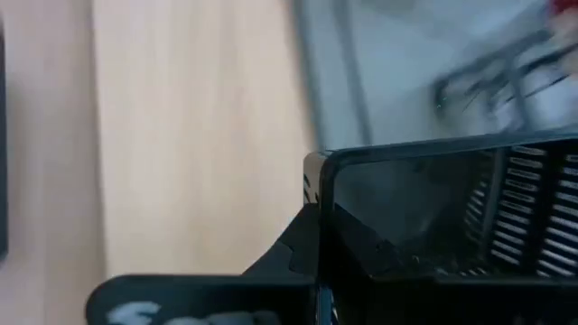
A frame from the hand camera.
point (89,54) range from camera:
244 mm
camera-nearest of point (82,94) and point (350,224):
point (350,224)
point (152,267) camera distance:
201 mm
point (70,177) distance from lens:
222 mm
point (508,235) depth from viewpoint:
169 mm
